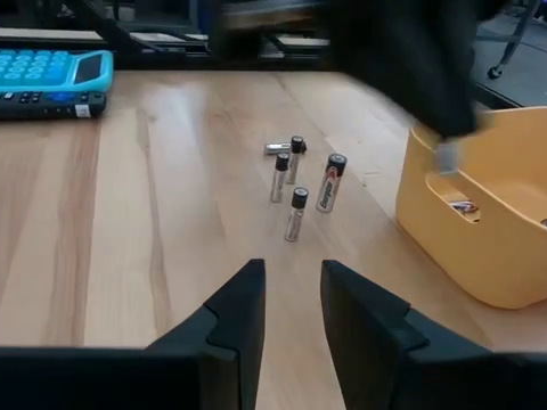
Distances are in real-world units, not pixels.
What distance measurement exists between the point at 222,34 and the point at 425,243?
20.4 cm

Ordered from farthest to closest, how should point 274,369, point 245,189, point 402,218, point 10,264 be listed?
point 245,189
point 402,218
point 10,264
point 274,369

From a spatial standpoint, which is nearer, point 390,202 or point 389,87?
point 389,87

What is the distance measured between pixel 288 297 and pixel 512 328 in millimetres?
145

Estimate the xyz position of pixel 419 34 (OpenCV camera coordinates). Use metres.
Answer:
(0.064, -0.075, 0.164)

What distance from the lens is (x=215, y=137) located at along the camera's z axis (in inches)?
15.09

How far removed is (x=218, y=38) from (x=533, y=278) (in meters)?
0.219

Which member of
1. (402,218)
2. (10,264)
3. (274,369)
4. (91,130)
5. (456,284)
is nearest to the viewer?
(274,369)

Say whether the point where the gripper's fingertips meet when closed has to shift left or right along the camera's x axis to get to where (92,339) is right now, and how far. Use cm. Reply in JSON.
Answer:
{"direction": "left", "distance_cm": 10.4}

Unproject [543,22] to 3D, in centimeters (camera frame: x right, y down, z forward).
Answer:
(364.8, -248.0, 510.7)

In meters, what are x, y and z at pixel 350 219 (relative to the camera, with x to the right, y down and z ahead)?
(0.063, 0.012, 0.307)

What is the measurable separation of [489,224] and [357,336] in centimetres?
17.9

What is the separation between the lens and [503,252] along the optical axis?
219 millimetres

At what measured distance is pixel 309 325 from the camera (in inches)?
8.72

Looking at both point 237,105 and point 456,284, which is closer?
point 456,284

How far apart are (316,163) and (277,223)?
0.342 feet

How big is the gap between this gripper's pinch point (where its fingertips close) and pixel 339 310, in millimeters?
24

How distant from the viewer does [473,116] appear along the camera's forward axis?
6.54 inches

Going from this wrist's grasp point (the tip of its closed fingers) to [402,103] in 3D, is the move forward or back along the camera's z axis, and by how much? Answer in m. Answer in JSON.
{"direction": "forward", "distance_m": 0.064}

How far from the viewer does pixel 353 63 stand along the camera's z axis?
0.597 feet

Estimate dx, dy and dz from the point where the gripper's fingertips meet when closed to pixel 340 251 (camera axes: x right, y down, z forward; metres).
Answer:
(0.043, 0.015, 0.166)

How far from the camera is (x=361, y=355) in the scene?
0.075m

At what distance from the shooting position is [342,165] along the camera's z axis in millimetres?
284

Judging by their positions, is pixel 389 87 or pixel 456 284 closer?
pixel 389 87

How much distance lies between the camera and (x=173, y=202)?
293 mm

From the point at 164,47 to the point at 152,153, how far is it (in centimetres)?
25.2

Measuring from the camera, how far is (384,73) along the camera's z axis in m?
0.173
